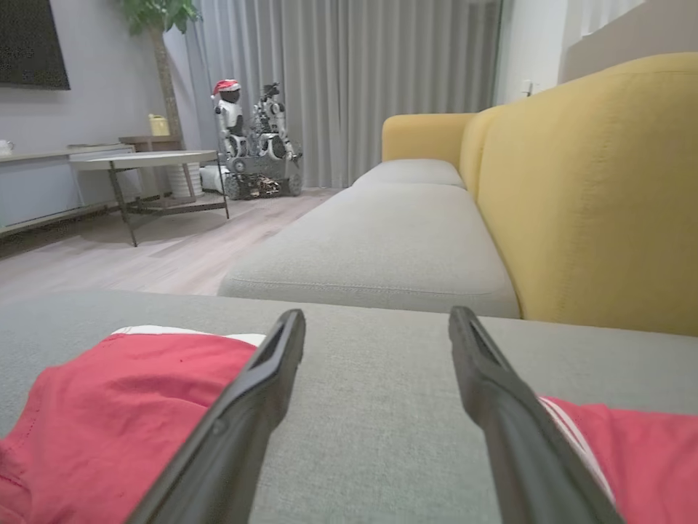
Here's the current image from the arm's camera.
> Depth to the surface at (586, 95), please. [cm] Digits only.
49
> How far off is the surface at (586, 95) from the surface at (322, 133), in cm? Digits only.
353
> Along the viewing direction, how far away is the surface at (66, 284), in cm? Digits only.
156
> I want to know how far the surface at (620, 223) is from the surface at (186, 283). [cm] Digits only.
150
> what is distance of the surface at (74, 317) to the camera
[cm] Digits only.
46
> Which is nearer in depth, the surface at (186, 283) or the surface at (206, 65)?
surface at (186, 283)
